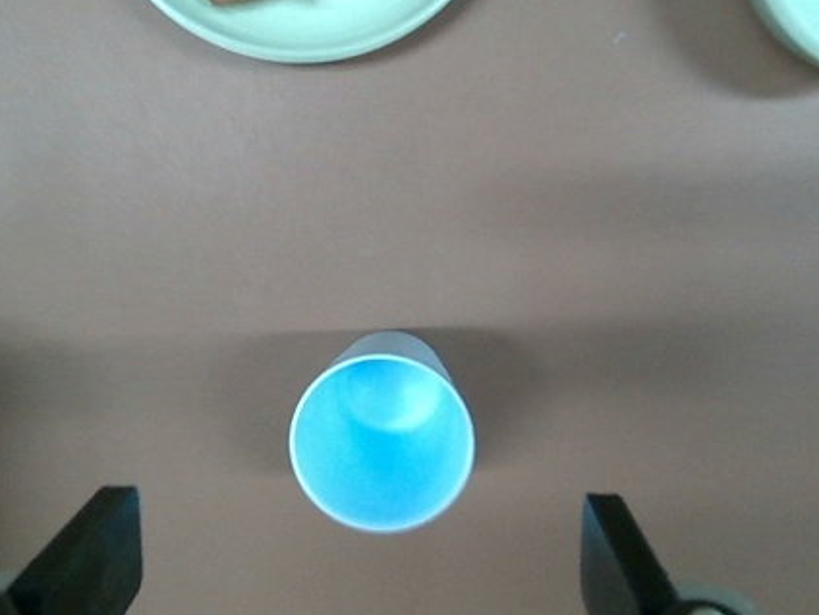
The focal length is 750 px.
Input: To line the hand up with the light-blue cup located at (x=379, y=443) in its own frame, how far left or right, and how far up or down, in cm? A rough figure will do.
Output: left: 1 centimetre, down: 6 centimetres
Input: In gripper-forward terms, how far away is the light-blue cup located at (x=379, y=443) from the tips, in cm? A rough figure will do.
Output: 21 centimetres
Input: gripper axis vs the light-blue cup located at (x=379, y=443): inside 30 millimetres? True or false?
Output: false
